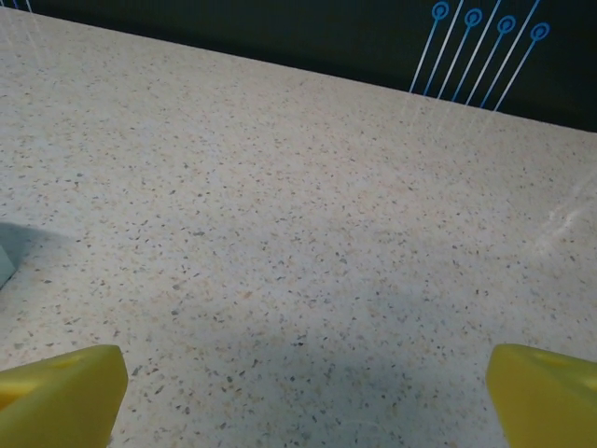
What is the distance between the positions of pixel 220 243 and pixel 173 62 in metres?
0.275

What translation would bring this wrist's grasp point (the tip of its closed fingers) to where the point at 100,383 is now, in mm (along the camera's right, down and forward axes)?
(-48, 2, -8)

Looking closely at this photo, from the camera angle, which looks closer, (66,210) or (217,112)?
(66,210)

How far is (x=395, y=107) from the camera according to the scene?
1.356 ft

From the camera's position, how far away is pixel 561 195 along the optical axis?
0.343 metres

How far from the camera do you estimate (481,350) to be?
221 millimetres

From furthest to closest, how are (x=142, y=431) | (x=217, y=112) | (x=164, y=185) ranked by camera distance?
1. (x=217, y=112)
2. (x=164, y=185)
3. (x=142, y=431)

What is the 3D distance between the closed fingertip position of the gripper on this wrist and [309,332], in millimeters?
124

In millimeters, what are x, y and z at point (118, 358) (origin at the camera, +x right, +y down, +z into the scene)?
(-46, 33, 92)

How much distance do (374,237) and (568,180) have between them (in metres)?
0.238

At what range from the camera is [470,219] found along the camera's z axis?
0.301m

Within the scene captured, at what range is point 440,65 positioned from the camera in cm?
43.9

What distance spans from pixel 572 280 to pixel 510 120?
0.775ft

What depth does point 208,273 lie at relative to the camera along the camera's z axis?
232 millimetres

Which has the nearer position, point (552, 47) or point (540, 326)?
point (540, 326)

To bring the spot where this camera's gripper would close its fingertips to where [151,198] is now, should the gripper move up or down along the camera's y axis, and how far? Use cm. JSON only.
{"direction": "up", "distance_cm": 5.6}

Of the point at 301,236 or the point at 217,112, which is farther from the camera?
the point at 217,112

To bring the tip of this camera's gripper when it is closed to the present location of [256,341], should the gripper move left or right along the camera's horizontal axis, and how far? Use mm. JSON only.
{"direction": "left", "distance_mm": 26}

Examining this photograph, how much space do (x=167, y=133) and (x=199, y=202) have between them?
0.306ft

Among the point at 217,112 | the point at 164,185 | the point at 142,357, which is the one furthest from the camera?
the point at 217,112

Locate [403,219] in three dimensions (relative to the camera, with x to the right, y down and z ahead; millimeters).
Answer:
(82, -6, 290)

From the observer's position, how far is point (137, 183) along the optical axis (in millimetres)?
277

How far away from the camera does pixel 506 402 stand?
8.7cm

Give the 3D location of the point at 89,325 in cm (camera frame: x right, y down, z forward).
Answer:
(-11.6, 5.4, 19.9)

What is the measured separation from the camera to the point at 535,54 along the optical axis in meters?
0.413

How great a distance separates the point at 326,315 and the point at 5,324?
176 millimetres

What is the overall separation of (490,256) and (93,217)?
0.949ft
